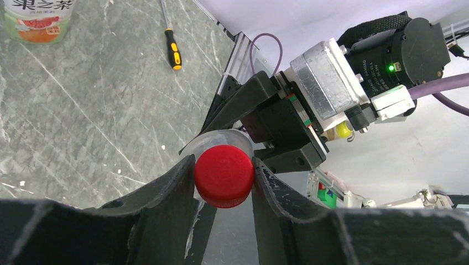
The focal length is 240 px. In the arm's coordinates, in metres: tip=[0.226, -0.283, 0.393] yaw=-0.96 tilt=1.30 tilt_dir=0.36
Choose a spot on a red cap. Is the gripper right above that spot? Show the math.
Red cap: pixel (223, 171)
Where the gripper would land: (87, 192)
Gap right in the picture ~ -0.014 m (as if seen from straight overhead; perspective puts the point's pixel right of the landing spot)
Gap up in the picture ~ -0.010 m (as if seen from straight overhead; perspective puts the point's pixel above the landing spot)
Picture right, in the arm's axes = (cos(yaw), sin(yaw)) = (cos(-0.96), sin(-0.96)) = (0.574, -0.819)
Picture up, in the arm's axes = (-sin(yaw), cos(yaw)) = (0.819, 0.574)
Move = gap right * picture right + gap up * picture up = -0.014 * (0.574, -0.819) + (-0.010) * (0.819, 0.574) = (-0.016, 0.006) m
Goal = tip + move = (0.226, -0.283) + (-0.016, 0.006) = (0.210, -0.277) m
Length of the move = sqrt((-0.016)**2 + 0.006**2) = 0.017 m
Lined up (within 0.02 m)? 0.017 < 0.02, so yes
